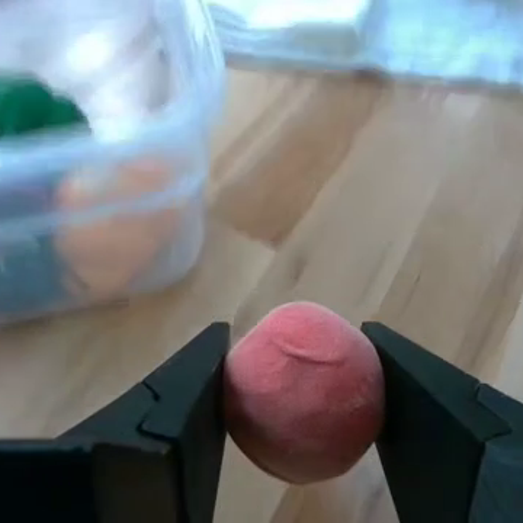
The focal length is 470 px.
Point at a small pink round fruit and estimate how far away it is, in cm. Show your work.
Location: (304, 391)
Endpoints: (245, 453), (364, 334)
Apparent size = √((364 - 245)² + (453 - 334)²) = 168 px
Actual size ≈ 3.1 cm
Distance = focal length × actual size / apparent size = 470 × 3.1 / 168 = 8.7 cm
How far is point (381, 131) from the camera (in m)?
0.223
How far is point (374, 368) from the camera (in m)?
0.086
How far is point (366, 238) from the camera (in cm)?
18.6
